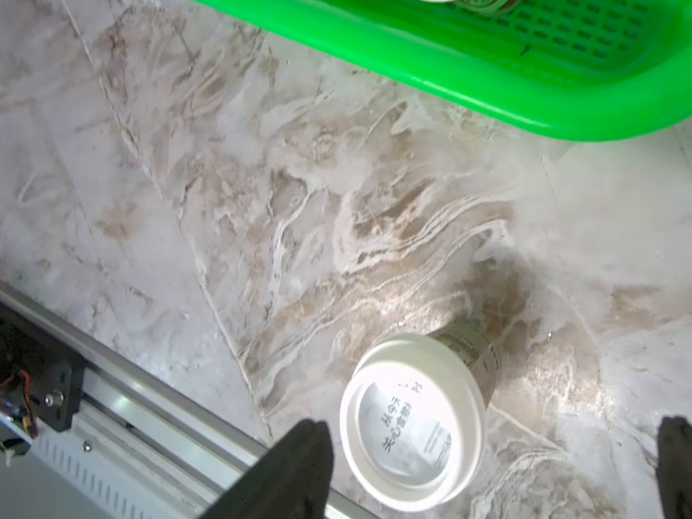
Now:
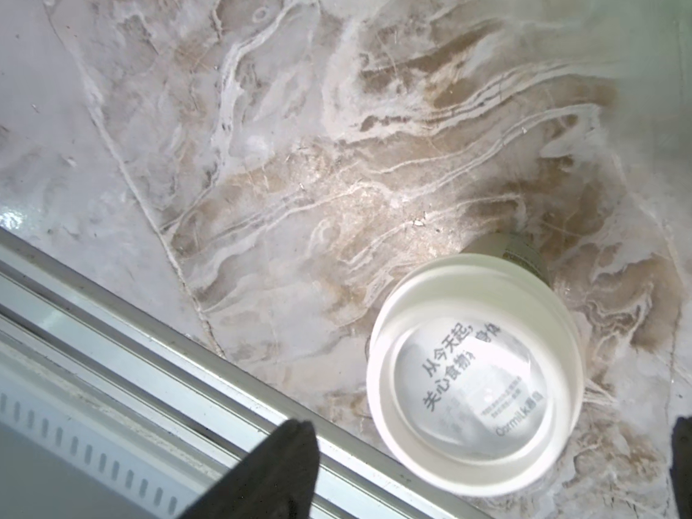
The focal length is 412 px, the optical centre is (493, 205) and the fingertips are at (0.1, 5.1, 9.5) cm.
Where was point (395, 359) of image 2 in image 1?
[358, 412]
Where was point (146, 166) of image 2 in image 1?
[230, 311]
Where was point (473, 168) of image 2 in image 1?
[431, 277]
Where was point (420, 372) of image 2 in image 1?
[380, 423]
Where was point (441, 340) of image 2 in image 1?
[391, 398]
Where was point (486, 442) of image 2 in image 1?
[426, 472]
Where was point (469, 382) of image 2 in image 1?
[412, 427]
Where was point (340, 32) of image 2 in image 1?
[340, 202]
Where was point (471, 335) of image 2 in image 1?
[407, 391]
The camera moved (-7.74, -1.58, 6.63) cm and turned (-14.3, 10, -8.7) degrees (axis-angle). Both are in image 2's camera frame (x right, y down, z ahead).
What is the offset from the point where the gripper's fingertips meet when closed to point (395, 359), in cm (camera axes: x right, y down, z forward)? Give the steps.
Same point in image 1: (358, 412)
Lens distortion: small
Corrected for the turn = (358, 412) rotated by (14.3, -10, 8.7) degrees = (265, 279)
Shift in x = 265 - 395 = -130 px
Pixels from centre = 265 - 493 = -228 px
Depth = (focal length * move right - pixels from centre * move ahead) / shift = (412 * (-7.74) - (-228) * 6.63) / (-130) = (-3188.88 - (-1511.64)) / (-130) = -1677.24 / (-130) = 12.9 cm
Right of the camera ~ -3.1 cm
Down from the camera ~ 4.5 cm
From the fingertips = (right, down, depth) - fingertips = (-3.1, 4.5, 12.9) - (0.1, 5.1, 9.5) = (-3.2, -0.6, 3.4) cm
Between the fingers? no
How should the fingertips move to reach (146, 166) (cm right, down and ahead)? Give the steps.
Same point in image 1: (230, 311)
Lens distortion: small
Corrected for the turn = (230, 311) rotated by (14.3, -10, 8.7) degrees = (115, 162)
Shift in x = 115 - 146 = -31 px
Pixels from centre = 115 - 493 = -378 px
Depth = (focal length * move right - pixels from centre * move ahead) / shift = (412 * (-7.74) - (-378) * 6.63) / (-31) = (-3188.88 - (-2506.14)) / (-31) = -682.74 / (-31) = 22.0 cm
Right of the camera ~ -18.6 cm
Down from the camera ~ -1.9 cm
From the fingertips = (right, down, depth) - fingertips = (-18.6, -1.9, 22.0) - (0.1, 5.1, 9.5) = (-18.7, -7.0, 12.5) cm
Between the fingers? no
